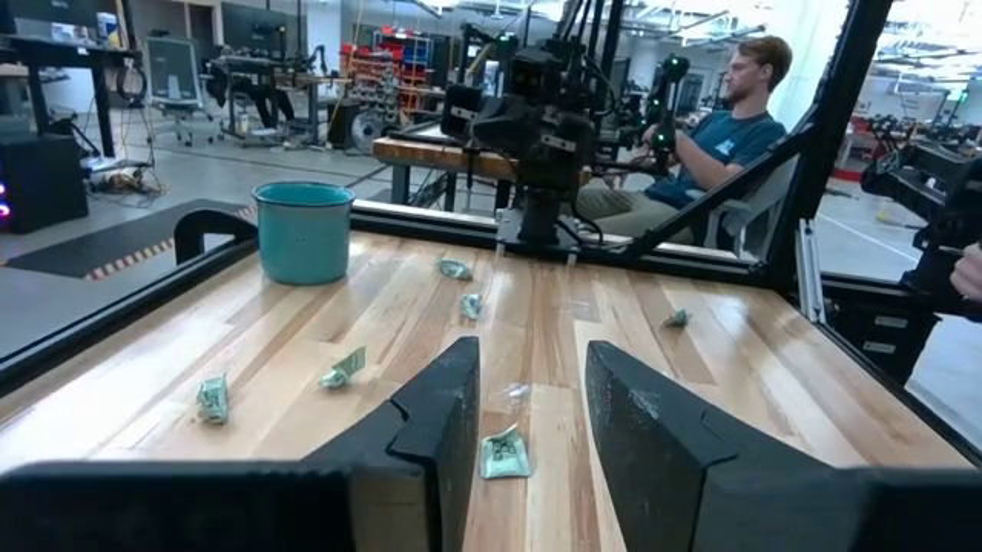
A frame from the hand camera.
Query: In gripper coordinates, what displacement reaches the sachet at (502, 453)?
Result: Left: 0.005m / down: 0.177m / forward: 0.189m.
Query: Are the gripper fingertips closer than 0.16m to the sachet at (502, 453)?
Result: No.
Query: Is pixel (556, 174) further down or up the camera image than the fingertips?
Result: Up.
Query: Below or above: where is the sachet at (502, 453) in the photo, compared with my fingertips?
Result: Below.
